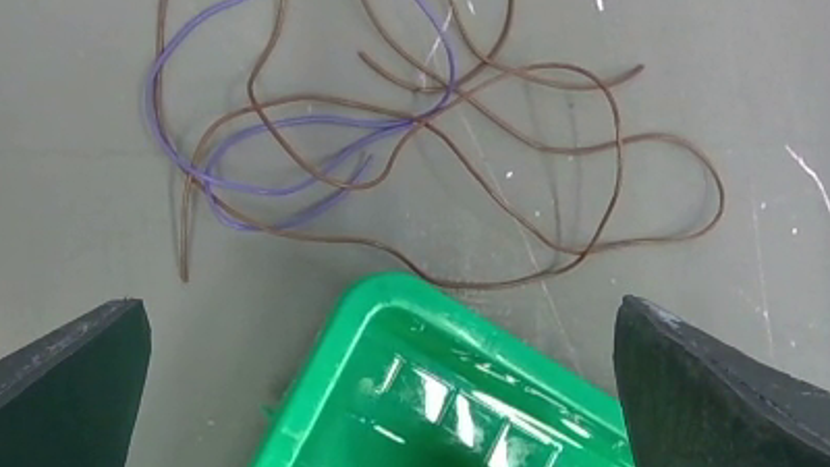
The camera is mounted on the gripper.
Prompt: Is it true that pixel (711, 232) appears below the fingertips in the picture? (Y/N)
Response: N

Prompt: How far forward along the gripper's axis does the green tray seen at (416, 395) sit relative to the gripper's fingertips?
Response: 7.2 centimetres

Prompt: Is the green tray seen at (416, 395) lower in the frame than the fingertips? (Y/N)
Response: Y

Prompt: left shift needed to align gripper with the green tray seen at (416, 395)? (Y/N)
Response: N

